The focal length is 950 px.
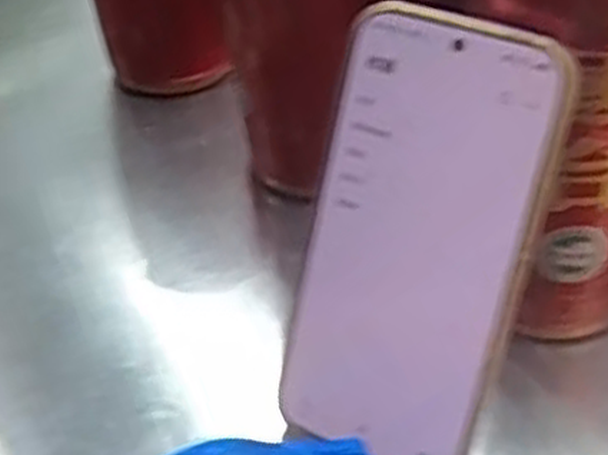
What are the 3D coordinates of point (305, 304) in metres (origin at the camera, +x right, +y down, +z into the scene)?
(0.001, 0.027, 0.339)

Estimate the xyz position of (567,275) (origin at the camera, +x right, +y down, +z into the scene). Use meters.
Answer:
(0.096, 0.018, 0.346)

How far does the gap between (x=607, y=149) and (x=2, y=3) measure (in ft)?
1.618

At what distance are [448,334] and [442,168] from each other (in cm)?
5.5

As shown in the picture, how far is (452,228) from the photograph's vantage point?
309 mm

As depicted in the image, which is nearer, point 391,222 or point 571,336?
point 391,222

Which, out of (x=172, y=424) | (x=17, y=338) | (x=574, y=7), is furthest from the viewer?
(x=17, y=338)

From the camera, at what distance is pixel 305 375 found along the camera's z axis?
1.121 ft

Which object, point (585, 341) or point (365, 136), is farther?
point (585, 341)

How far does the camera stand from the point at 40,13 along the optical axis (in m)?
0.679

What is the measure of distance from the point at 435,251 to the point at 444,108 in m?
0.048

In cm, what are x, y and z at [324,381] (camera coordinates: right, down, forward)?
(0.7, 5.5, 33.9)

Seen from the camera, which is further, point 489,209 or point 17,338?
point 17,338

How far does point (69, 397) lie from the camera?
1.253 ft

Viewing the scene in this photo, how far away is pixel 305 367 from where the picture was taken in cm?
34.1

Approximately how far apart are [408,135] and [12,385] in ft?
0.645

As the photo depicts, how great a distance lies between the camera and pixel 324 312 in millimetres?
336

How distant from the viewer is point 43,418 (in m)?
0.376

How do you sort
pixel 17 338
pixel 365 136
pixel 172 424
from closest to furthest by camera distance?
pixel 365 136
pixel 172 424
pixel 17 338

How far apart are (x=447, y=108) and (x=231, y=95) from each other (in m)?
0.238

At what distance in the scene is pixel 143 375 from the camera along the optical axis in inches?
15.04

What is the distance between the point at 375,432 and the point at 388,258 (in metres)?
0.063

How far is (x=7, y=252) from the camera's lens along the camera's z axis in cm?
45.0
